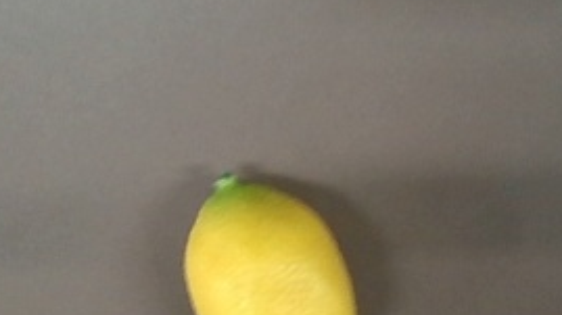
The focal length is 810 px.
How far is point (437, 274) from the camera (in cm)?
36.5
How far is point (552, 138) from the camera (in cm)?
34.3
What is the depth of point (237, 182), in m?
0.335
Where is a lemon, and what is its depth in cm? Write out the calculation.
Location: (270, 286)
Opposite edges: (194, 312), (338, 250)
Size in the image = √((338 - 194)² + (312 - 250)²) = 157 px
Actual size ≈ 6.2 cm
Distance = focal length × actual size / size in the image = 810 × 6.2 / 157 = 32.0 cm
